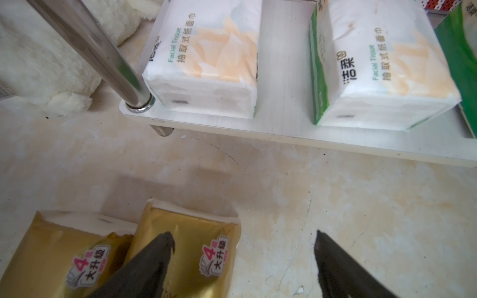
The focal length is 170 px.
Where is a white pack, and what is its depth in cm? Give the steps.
Location: (199, 75)
Opposite edges: (151, 53), (256, 59)
Size in pixels = √((256 − 151)² + (59 − 53)²) = 105 px
Real size ≈ 8.1 cm
Depth = focal length × real size / size in pixels = 170 × 8.1 / 105 = 13.1 cm
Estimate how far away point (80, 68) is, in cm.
20.6
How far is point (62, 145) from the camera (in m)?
0.229
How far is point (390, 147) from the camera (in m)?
0.164
